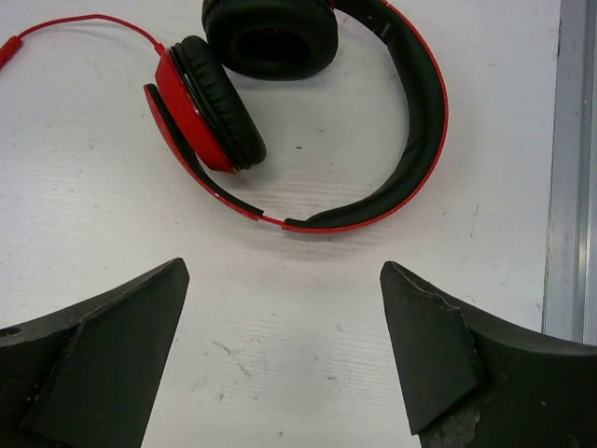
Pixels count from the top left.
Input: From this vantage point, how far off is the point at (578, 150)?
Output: 11.3 in
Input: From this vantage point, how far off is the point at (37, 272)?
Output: 11.2 in
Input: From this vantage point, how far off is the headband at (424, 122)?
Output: 9.8 in
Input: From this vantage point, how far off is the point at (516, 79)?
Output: 11.1 in
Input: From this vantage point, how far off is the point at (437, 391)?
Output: 3.7 in
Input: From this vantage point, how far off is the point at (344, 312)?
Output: 10.7 in
